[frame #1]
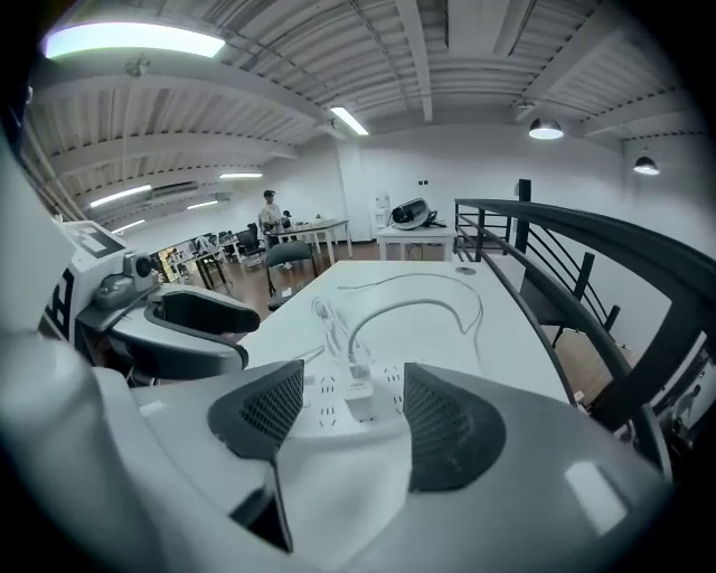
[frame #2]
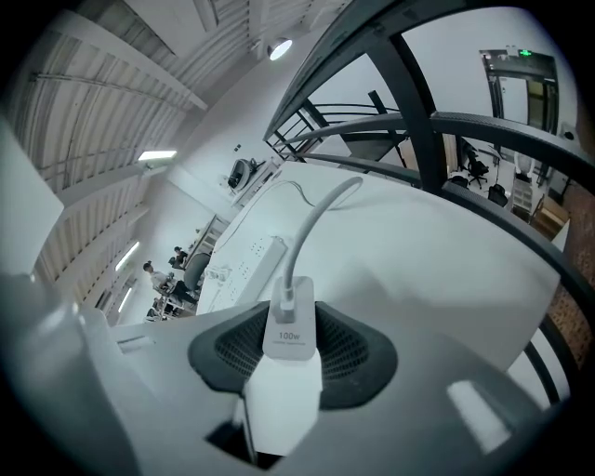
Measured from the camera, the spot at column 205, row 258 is 1.3 meters away.
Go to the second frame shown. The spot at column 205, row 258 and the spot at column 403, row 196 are 1.6 meters apart.
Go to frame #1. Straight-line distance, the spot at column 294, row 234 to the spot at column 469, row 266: 2.7 meters.
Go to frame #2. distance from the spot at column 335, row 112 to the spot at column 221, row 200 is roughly 3.4 meters
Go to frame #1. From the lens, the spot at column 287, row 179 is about 4.1 meters away.
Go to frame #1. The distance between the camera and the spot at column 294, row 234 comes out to 2.7 meters.
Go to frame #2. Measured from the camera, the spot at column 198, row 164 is 3.0 meters away.
